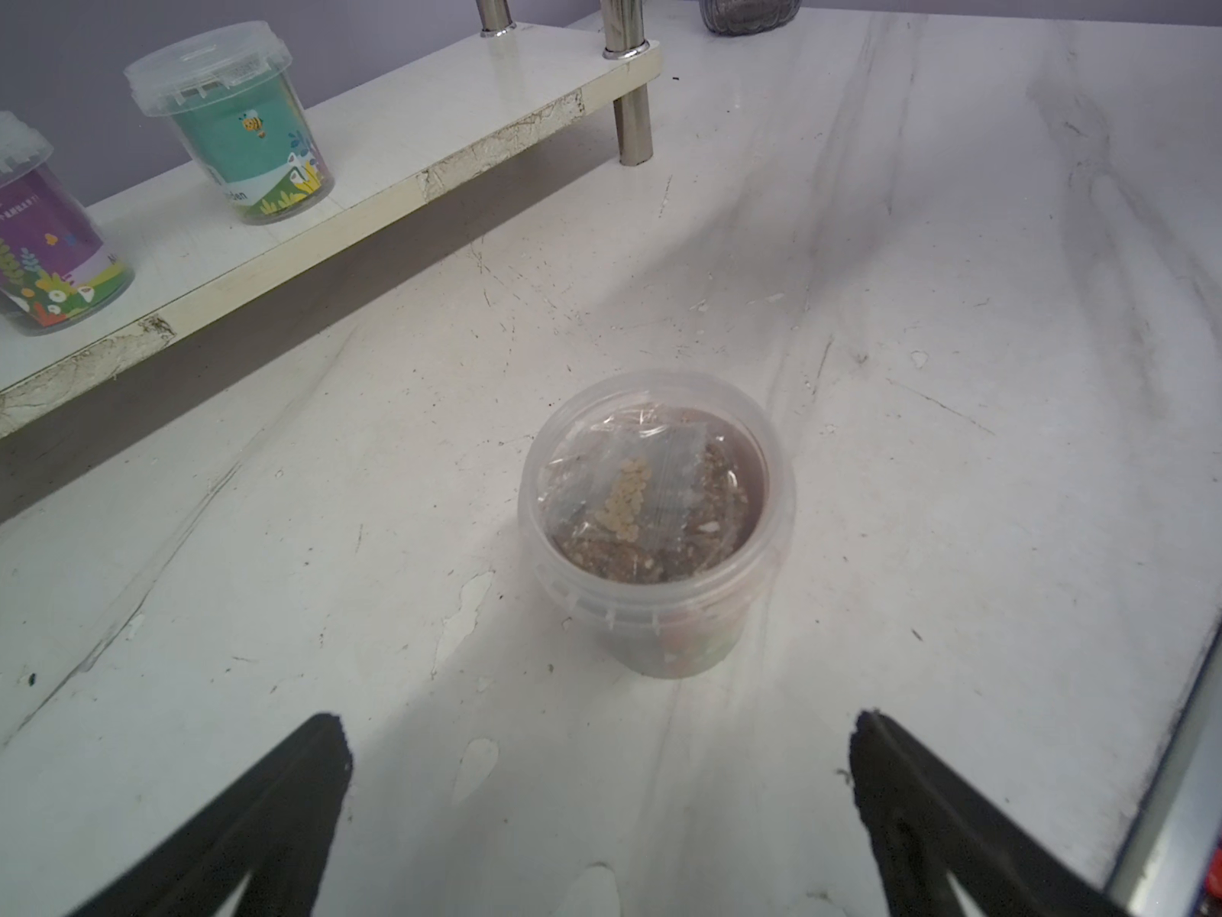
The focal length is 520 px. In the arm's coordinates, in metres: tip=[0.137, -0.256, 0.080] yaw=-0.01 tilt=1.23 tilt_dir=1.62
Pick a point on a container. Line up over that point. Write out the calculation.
Container: pixel (624, 491)
Spot straight below the gripper: (642, 816)
Offset right in the picture: about 0.005 m (as if seen from straight overhead; perspective puts the point's pixel left of the landing spot)
Offset up in the picture: about 0.054 m
Picture right, in the arm's axes = (cos(yaw), sin(yaw)) = (cos(-0.01), sin(-0.01)) = (1.000, -0.010)
Picture up, in the arm's axes = (-sin(yaw), cos(yaw)) = (0.010, 1.000)
Move = offset right * picture right + offset up * picture up = 0.005 * (1.000, -0.010) + 0.054 * (0.010, 1.000) = (0.006, 0.054) m
Goal = tip + move = (0.137, -0.256) + (0.006, 0.054) = (0.143, -0.202) m
Length of the move = sqrt(0.006^2 + 0.054^2) = 0.054 m
Already lined up (within 0.02 m)? 0.054 >= 0.02, so no
